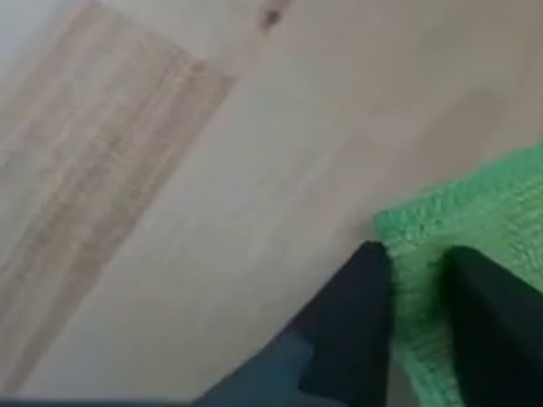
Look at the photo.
From the lens, the spot at pixel (41, 41) is about 108 millimeters away.
The spot at pixel (492, 185) appears at a camera distance of 107 millimeters.
The distance of the spot at pixel (167, 129) from the spot at pixel (106, 358) is about 37 millimeters.
The range from the camera to the spot at pixel (91, 319) is 98 millimeters.
In the real scene, the spot at pixel (129, 144) and the spot at pixel (492, 185) are separated by 62 millimeters, point to point.
Seen from the camera, the spot at pixel (29, 6) lies at a depth of 109 millimeters.
